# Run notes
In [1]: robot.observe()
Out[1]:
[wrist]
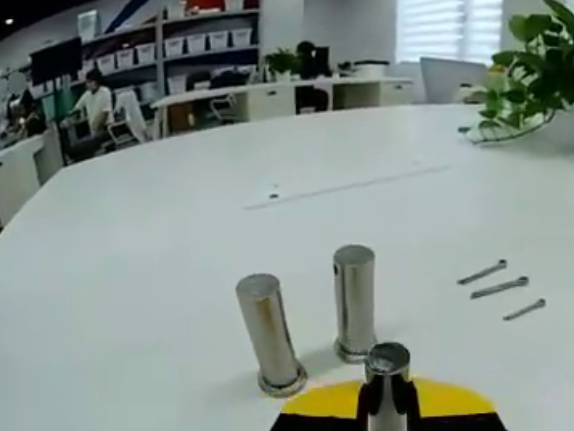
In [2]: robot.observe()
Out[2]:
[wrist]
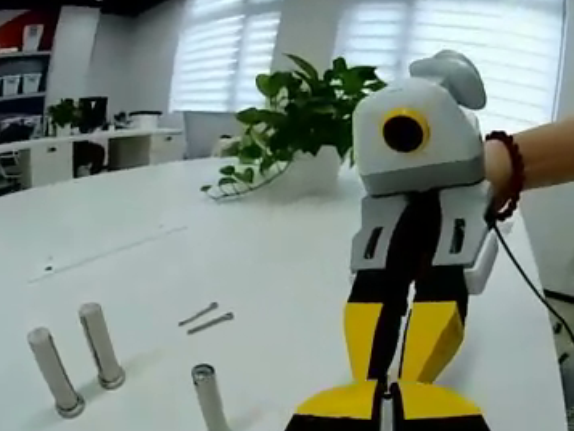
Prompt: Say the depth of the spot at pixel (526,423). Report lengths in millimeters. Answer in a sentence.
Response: The camera depth at the spot at pixel (526,423) is 175 mm.

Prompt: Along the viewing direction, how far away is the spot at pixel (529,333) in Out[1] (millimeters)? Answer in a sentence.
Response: Seen from the camera, the spot at pixel (529,333) in Out[1] lies at a depth of 162 mm.

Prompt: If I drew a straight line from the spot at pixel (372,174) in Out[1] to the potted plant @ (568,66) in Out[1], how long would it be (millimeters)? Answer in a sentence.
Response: As the crow flies, the spot at pixel (372,174) in Out[1] to the potted plant @ (568,66) in Out[1] is 492 mm.

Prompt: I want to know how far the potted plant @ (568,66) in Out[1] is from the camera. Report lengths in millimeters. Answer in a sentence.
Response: The potted plant @ (568,66) in Out[1] has a depth from the camera of 455 mm.

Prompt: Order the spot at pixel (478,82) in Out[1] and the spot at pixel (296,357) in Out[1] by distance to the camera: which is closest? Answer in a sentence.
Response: Comparing the spot at pixel (478,82) in Out[1] with the spot at pixel (296,357) in Out[1], the nearer to the camera is the spot at pixel (296,357) in Out[1].

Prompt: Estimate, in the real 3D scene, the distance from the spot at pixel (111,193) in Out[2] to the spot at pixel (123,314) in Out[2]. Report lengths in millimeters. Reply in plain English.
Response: Straight-line distance, the spot at pixel (111,193) in Out[2] to the spot at pixel (123,314) in Out[2]: 538 mm.

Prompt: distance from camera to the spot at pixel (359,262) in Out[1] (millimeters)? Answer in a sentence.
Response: Looking through the camera, the spot at pixel (359,262) in Out[1] is about 151 mm away.

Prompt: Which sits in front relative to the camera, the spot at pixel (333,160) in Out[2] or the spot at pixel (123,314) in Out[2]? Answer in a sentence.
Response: The nearer to the camera, of the spot at pixel (333,160) in Out[2] and the spot at pixel (123,314) in Out[2], is the spot at pixel (123,314) in Out[2].

